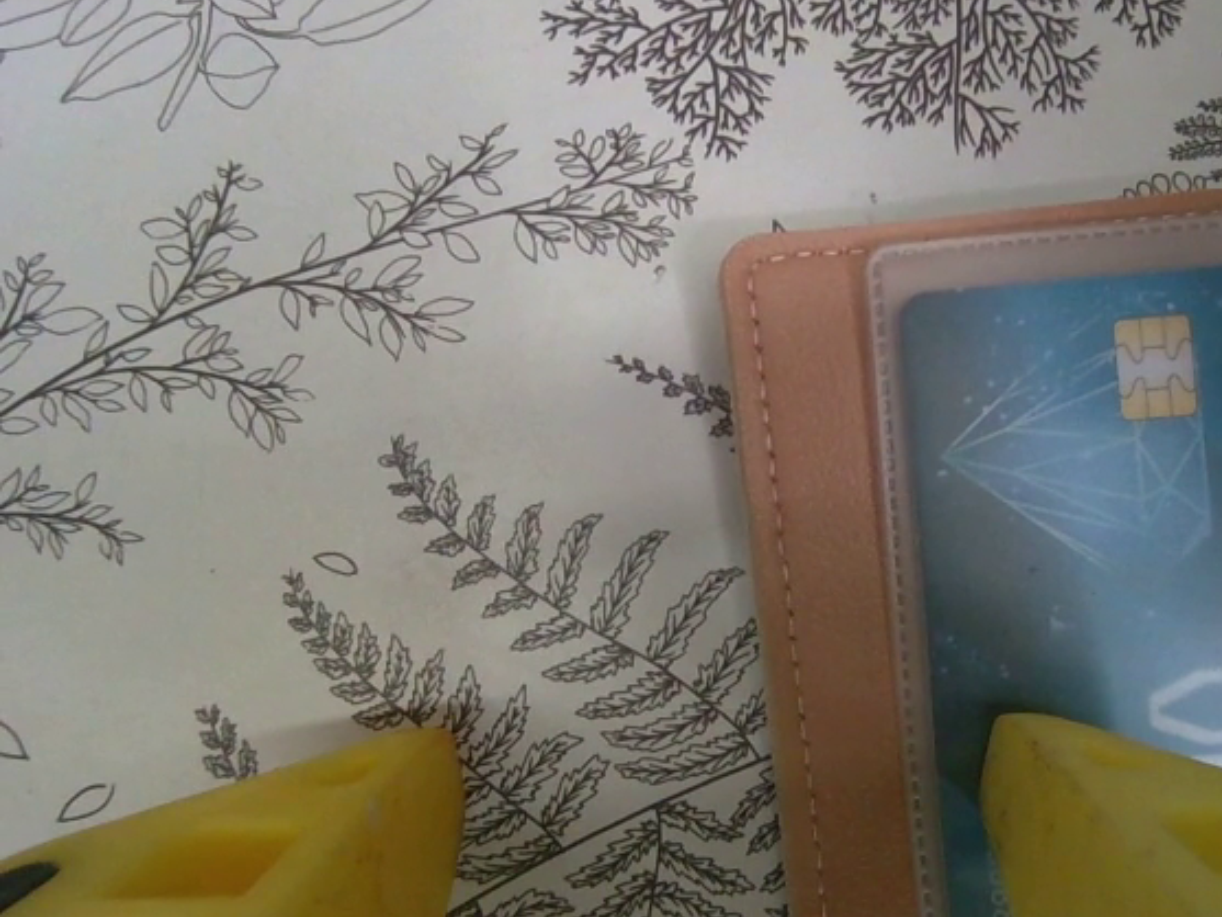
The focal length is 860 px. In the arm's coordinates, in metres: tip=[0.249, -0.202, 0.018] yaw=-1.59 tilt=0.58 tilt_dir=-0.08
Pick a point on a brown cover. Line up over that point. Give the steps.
Brown cover: at (793, 286)
Where the gripper would land: (723, 754)
Offset right in the picture ≈ 0.008 m
Offset up in the picture ≈ 0.052 m
Picture right, in the arm's axes = (cos(yaw), sin(yaw)) = (cos(-1.59), sin(-1.59)) = (-0.019, -1.000)
Picture up, in the arm's axes = (-sin(yaw), cos(yaw)) = (1.000, -0.019)
Move = offset right × picture right + offset up × picture up = 0.008 × (-0.019, -1.000) + 0.052 × (1.000, -0.019) = (0.052, -0.009) m
Goal = tip + move = (0.249, -0.202) + (0.052, -0.009) = (0.301, -0.211) m
Length of the move = √(0.052² + (-0.009)²) = 0.053 m
Lined up to begin with (within 0.02 m)? 0.053 ≥ 0.02, so no
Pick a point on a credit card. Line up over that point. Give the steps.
Credit card: at (1157, 479)
Where the gripper would land: (723, 754)
Offset right in the picture ≈ 0.047 m
Offset up in the picture ≈ 0.031 m
Picture right, in the arm's axes = (cos(yaw), sin(yaw)) = (cos(-1.59), sin(-1.59)) = (-0.019, -1.000)
Picture up, in the arm's axes = (-sin(yaw), cos(yaw)) = (1.000, -0.019)
Move = offset right × picture right + offset up × picture up = 0.047 × (-0.019, -1.000) + 0.031 × (1.000, -0.019) = (0.030, -0.048) m
Goal = tip + move = (0.249, -0.202) + (0.030, -0.048) = (0.279, -0.250) m
Length of the move = √(0.030² + (-0.048)²) = 0.057 m
Lined up to begin with (within 0.02 m)? 0.057 ≥ 0.02, so no
